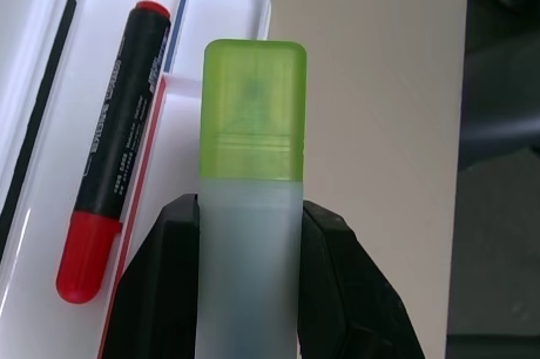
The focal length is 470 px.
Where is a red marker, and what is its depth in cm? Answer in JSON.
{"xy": [109, 189], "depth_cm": 17.0}
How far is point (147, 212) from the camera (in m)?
0.185
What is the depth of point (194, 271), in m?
0.088
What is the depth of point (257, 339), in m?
0.105
